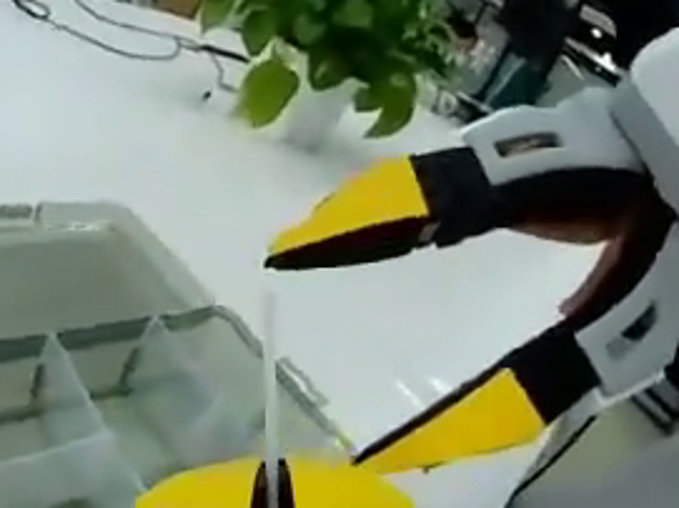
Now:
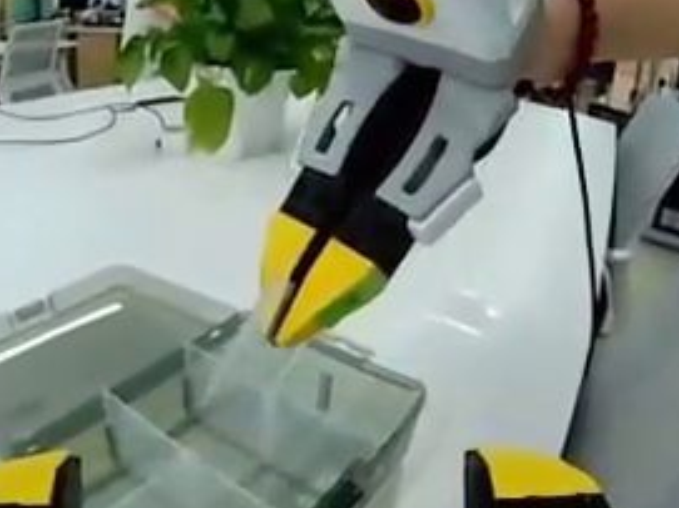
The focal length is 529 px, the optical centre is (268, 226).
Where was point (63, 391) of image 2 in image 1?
[12, 312]
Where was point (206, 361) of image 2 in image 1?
[164, 340]
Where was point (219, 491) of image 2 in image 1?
[119, 476]
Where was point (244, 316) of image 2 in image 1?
[218, 311]
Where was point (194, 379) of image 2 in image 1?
[144, 352]
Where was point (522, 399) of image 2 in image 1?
[440, 503]
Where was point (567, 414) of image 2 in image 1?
out of view
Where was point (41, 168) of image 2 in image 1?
[87, 70]
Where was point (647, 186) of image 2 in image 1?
hidden
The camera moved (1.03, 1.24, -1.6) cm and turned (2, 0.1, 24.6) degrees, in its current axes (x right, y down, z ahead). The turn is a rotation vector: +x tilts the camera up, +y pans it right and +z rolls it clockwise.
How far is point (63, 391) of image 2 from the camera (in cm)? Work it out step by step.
In image 1: (12, 312)
Lens distortion: too large to triangulate
Estimated depth ≈ 24.8 cm
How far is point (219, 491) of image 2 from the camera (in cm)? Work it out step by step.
In image 1: (119, 476)
Lens distortion: too large to triangulate
Estimated depth ≈ 18.3 cm
